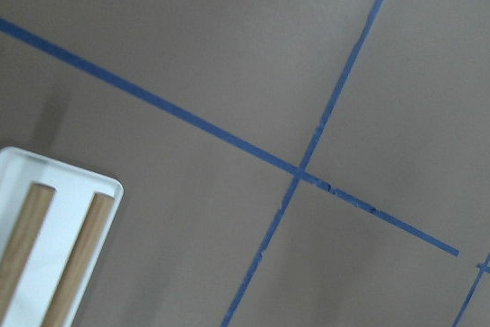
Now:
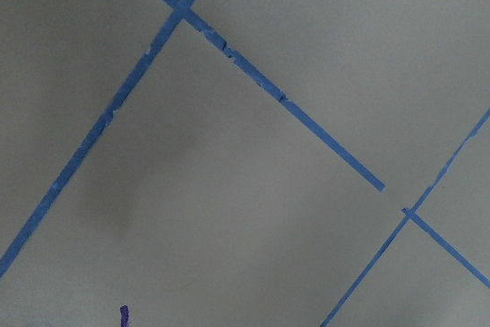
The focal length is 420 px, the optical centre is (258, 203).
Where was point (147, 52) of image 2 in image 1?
[280, 207]
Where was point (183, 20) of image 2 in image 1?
[300, 180]
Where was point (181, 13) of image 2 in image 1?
[298, 176]
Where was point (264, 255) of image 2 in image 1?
out of view
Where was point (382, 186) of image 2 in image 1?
[457, 251]
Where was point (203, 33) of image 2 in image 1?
[315, 184]
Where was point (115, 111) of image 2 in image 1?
[263, 252]
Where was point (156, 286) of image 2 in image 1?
out of view
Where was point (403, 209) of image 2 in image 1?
[477, 265]
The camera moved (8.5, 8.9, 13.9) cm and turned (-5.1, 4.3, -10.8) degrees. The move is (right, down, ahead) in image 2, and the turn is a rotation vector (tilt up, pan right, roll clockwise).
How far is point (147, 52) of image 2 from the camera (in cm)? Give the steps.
Same point in image 1: (280, 207)
Lens distortion: small
Corrected for the turn = (280, 207) rotated by (5.1, -4.3, 10.8) degrees = (251, 171)
Disparity in y = 171 - 52 = 119 px
Pixels from centre = 171 - 203 = -32 px
Depth = (focal length * move down - pixels from centre * move ahead) / disparity = (420 * 8.9 - (-32) * 13.9) / 119 = (3738 - (-444.8)) / 119 = 4182.8 / 119 = 35.1 cm
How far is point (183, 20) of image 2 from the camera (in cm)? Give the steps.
Same point in image 1: (300, 180)
Lens distortion: small
Corrected for the turn = (300, 180) rotated by (5.1, -4.3, 10.8) degrees = (276, 148)
Disparity in y = 148 - 20 = 128 px
Pixels from centre = 148 - 203 = -55 px
Depth = (focal length * move down - pixels from centre * move ahead) / disparity = (420 * 8.9 - (-55) * 13.9) / 128 = (3738 - (-764.5)) / 128 = 4502.5 / 128 = 35.2 cm
